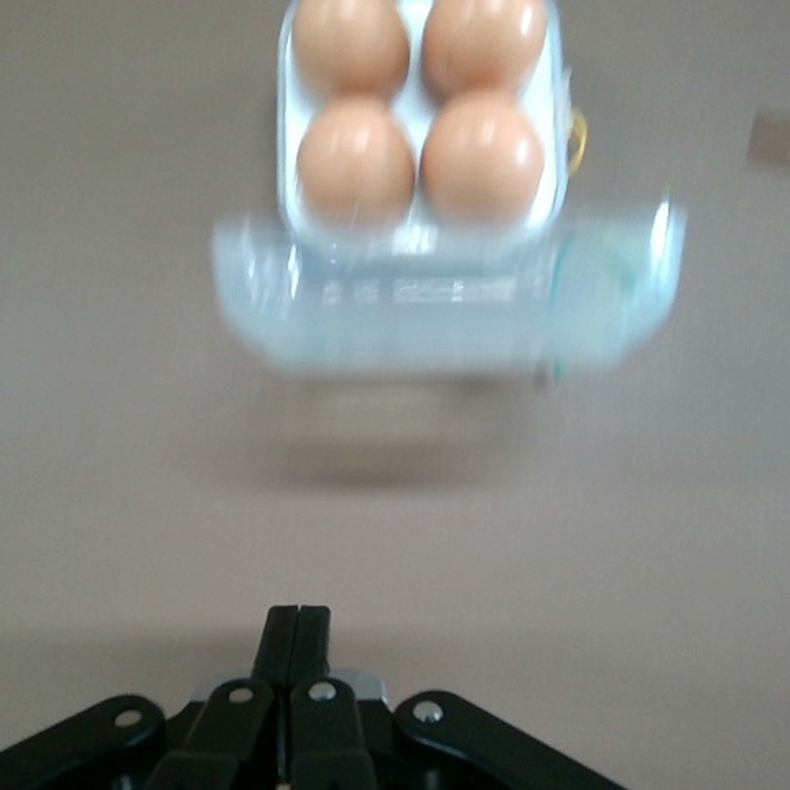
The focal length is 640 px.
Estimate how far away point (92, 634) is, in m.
0.24
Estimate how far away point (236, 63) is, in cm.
26.5
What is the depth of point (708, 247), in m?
0.24
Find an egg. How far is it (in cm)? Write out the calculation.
Location: (351, 45)
Edges: (293, 49), (408, 49)
Span in pixels = 408 − 293 = 115 px
Real span ≈ 3.8 cm
Depth = focal length × real span / span in pixels = 640 × 3.8 / 115 = 21.1 cm
